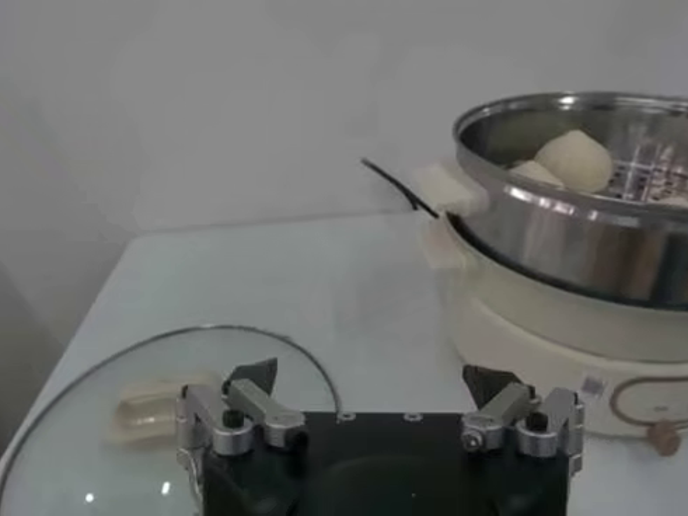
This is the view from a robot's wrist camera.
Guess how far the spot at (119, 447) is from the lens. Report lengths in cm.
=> 39.4 cm
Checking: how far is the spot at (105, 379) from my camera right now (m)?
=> 0.460 m
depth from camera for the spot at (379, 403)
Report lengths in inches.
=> 17.5 in
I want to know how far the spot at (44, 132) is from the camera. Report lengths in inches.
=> 24.6 in
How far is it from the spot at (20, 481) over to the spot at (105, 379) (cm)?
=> 11.1 cm
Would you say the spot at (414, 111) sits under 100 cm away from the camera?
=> yes
